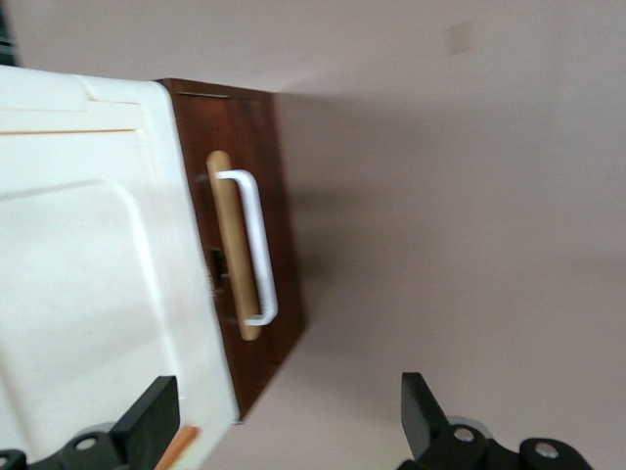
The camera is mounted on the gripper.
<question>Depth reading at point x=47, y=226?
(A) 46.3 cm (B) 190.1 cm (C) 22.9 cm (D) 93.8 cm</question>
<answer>C</answer>
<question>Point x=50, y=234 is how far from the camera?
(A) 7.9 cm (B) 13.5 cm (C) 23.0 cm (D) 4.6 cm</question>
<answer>C</answer>
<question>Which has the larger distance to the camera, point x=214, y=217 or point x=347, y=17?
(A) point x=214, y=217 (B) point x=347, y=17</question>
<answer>B</answer>
